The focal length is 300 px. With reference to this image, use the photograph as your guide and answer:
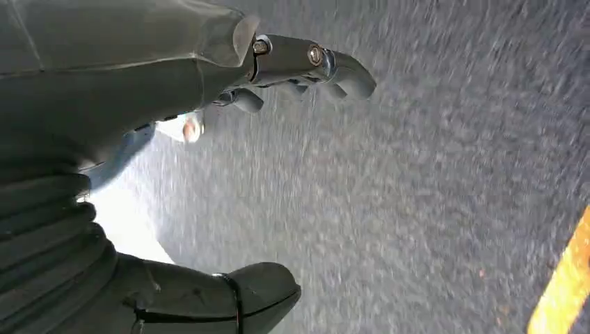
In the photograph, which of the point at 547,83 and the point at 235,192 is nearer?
the point at 547,83

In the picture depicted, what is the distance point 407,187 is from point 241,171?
1.990ft

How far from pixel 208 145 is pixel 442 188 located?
91.4cm

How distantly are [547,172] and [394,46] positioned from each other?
34.4 cm

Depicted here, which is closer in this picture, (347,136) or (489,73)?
(489,73)

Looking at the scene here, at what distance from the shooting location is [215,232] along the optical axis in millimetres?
1234

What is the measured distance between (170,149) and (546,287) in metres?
1.489

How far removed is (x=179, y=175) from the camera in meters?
1.456

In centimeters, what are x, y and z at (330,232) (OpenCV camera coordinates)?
(9.2, 16.4, 77.7)

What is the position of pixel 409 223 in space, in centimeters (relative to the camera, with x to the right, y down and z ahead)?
(23.4, 11.0, 61.3)

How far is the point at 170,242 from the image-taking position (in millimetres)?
1606

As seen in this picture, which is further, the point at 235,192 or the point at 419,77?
the point at 235,192

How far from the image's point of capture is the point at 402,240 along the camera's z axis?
62.9 centimetres

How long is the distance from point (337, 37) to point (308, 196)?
1.323 ft

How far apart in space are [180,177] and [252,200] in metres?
0.596

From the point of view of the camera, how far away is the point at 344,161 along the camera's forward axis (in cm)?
72.2

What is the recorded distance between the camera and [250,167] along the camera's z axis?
1013 millimetres

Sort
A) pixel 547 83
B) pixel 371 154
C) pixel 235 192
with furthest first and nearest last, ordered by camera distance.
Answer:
pixel 235 192 → pixel 371 154 → pixel 547 83

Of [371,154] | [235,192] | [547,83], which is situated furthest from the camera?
[235,192]

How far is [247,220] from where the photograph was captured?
1.051m

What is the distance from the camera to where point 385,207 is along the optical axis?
64.9cm

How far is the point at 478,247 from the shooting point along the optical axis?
523mm

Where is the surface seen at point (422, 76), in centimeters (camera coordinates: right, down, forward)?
(24.1, -17.4, 56.5)
